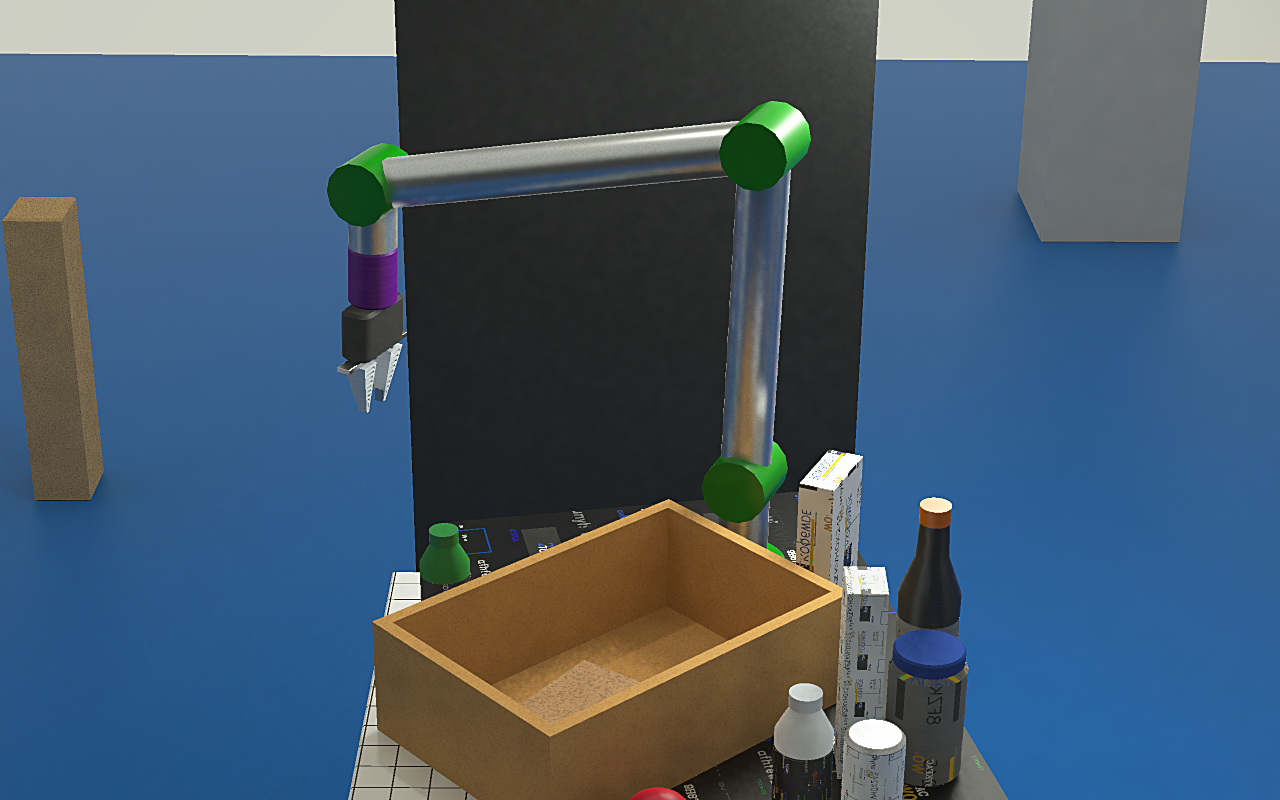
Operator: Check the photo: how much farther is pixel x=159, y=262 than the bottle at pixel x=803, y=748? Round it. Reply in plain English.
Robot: Along the depth axis, pixel x=159, y=262 lies beyond the bottle at pixel x=803, y=748 by 3.2 metres.
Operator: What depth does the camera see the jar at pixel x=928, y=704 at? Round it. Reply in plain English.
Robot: The jar at pixel x=928, y=704 lies at roughly 2.1 metres from the camera.
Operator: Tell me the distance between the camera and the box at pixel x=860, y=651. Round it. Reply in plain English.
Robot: The camera is separated from the box at pixel x=860, y=651 by 2.1 metres.
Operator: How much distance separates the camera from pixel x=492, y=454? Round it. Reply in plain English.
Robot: By my estimate, pixel x=492, y=454 is 2.8 metres from the camera.
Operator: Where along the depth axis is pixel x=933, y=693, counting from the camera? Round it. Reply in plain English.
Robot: Along the camera's viewing axis, pixel x=933, y=693 is 2.1 metres out.
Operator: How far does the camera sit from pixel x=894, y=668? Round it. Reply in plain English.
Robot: The estimated depth of pixel x=894, y=668 from the camera is 2.1 metres.
